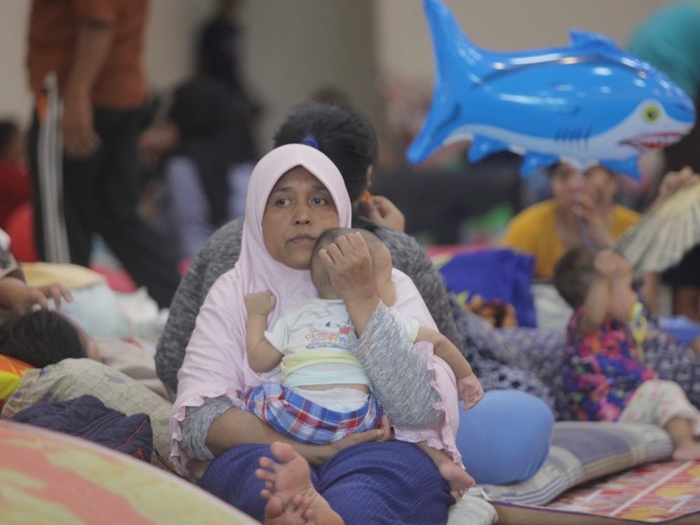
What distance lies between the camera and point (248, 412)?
14.2 ft

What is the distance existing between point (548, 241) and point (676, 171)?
0.57m

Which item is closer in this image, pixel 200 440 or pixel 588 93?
pixel 200 440

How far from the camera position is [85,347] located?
538cm

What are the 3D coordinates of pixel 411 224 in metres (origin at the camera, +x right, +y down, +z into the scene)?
(0.28, -0.18, 11.93)

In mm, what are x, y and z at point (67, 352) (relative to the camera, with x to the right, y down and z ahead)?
(-577, 184, 5290)

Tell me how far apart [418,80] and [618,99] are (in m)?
10.0

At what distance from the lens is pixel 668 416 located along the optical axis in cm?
616

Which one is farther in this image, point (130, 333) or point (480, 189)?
point (480, 189)

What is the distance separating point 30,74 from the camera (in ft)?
27.8

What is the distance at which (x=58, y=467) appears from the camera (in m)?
3.15

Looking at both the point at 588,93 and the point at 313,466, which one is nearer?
the point at 313,466

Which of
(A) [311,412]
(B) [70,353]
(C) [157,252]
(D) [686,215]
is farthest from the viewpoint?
(C) [157,252]

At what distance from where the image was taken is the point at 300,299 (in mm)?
4523

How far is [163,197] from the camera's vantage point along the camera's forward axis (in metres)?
13.1

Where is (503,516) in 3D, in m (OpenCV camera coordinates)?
(0.30, 0.49, 4.99)

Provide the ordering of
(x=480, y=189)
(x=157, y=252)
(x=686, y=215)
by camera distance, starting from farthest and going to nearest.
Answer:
(x=480, y=189) → (x=157, y=252) → (x=686, y=215)

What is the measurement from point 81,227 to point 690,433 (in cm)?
312

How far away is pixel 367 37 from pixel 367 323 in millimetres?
15955

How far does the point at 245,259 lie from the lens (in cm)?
464

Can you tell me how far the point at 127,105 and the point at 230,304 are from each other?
4235 mm

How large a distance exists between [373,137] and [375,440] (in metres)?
1.02

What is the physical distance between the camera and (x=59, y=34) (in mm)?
8433
